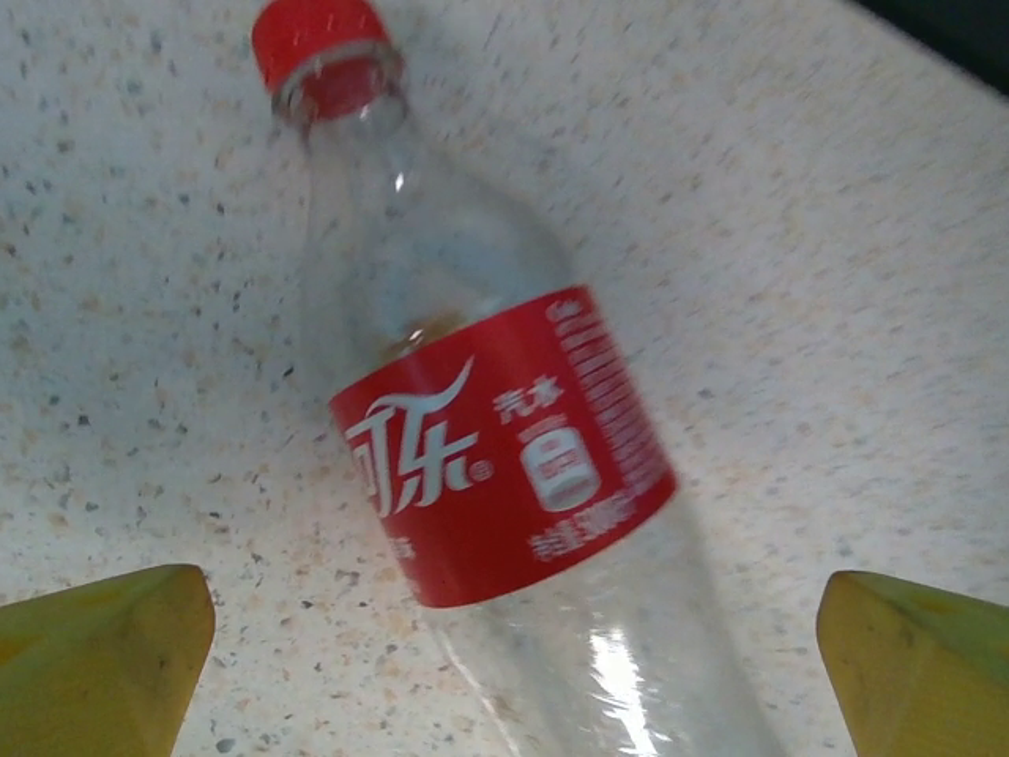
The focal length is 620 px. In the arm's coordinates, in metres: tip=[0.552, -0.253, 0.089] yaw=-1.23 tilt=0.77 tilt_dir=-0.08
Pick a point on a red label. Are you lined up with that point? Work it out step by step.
Red label: at (510, 456)
Where the gripper would land if lowered vertically: (483, 592)
Offset right in the picture ≈ 0.003 m
Offset up in the picture ≈ 0.023 m
Picture right, in the arm's axes = (cos(yaw), sin(yaw)) = (cos(-1.23), sin(-1.23)) = (0.334, -0.942)
Picture up, in the arm's axes = (-sin(yaw), cos(yaw)) = (0.942, 0.334)
Move = offset right × picture right + offset up × picture up = 0.003 × (0.334, -0.942) + 0.023 × (0.942, 0.334) = (0.023, 0.005) m
Goal = tip + move = (0.552, -0.253) + (0.023, 0.005) = (0.575, -0.248) m
Length of the move = √(0.023² + 0.005²) = 0.024 m
Lined up (within 0.02 m)? 0.024 ≥ 0.02, so no
